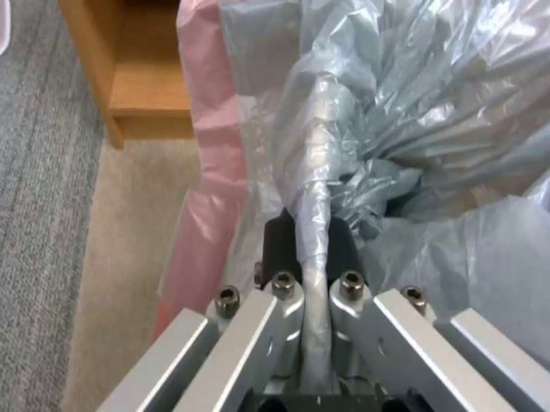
Please report the distance between the lens and the spot at pixel [125, 44]. Give it in metres. Number only.
0.462
The spot at pixel [45, 317] — depth in metres? Number only.
0.359
What is the distance between the camera and the spot at pixel [31, 209] in metres? Number only.
0.407
Report the depth value at the spot at pixel [310, 239]. Give it in metres. Number only.
0.108
How far is the spot at pixel [88, 181] from me, looking through this camera in metres? Number only.
0.437
Estimate depth: the spot at pixel [35, 163]. Give it in metres. Number only.
0.433
What is the distance between the camera and the spot at pixel [185, 144] in metres? Number only.
0.486
